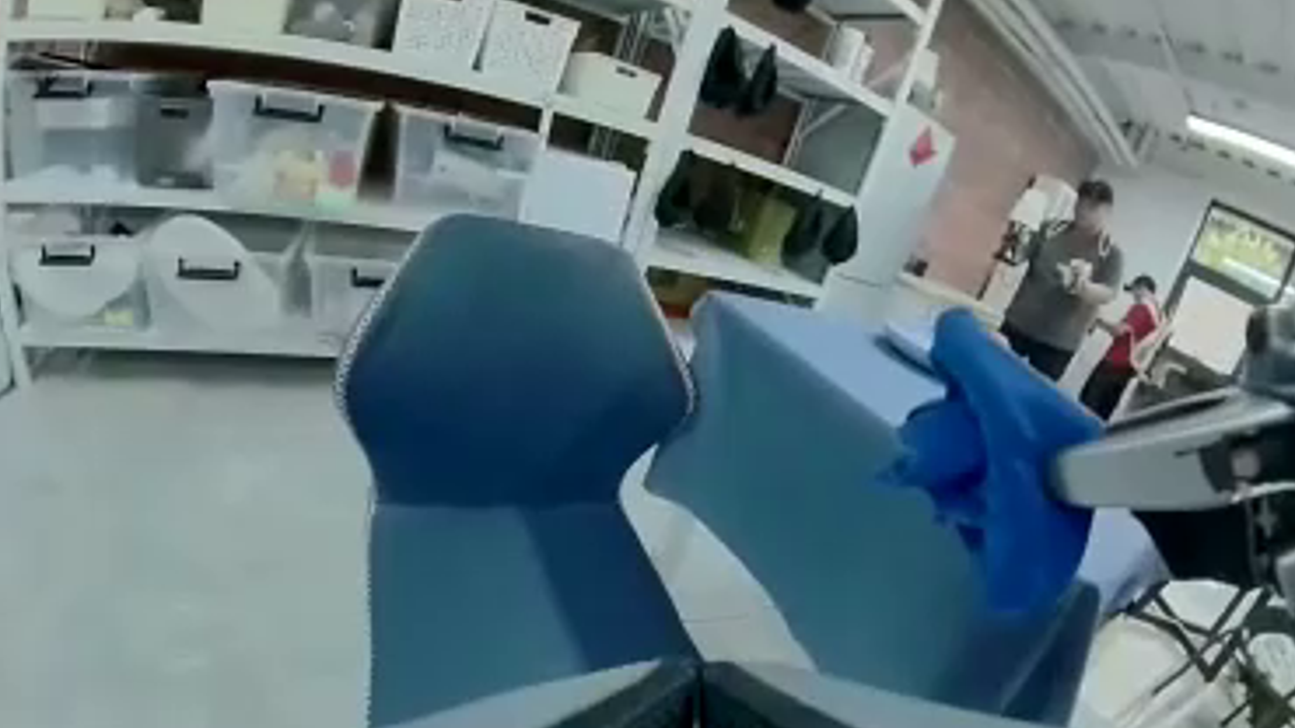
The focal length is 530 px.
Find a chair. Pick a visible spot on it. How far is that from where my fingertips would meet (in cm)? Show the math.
Where the fingertips would meet: pixel (729, 652), depth: about 11.0 cm
Chair: pixel (491, 463), depth: about 72.7 cm
Forward = object depth - fingertip depth = 72.7 - 11.0 = 61.7 cm
Right of the fingertips: about -29.5 cm
Down from the fingertips: about 2.5 cm
Straight-line distance = sqrt(forward^2 + right^2 + down^2) = sqrt(61.7^2 + (-29.5)^2 + 2.5^2) = 68.4 cm
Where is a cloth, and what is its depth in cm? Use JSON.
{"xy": [1002, 456], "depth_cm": 22.0}
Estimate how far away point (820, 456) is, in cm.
61.3
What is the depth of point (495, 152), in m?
1.466
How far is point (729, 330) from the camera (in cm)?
76.9
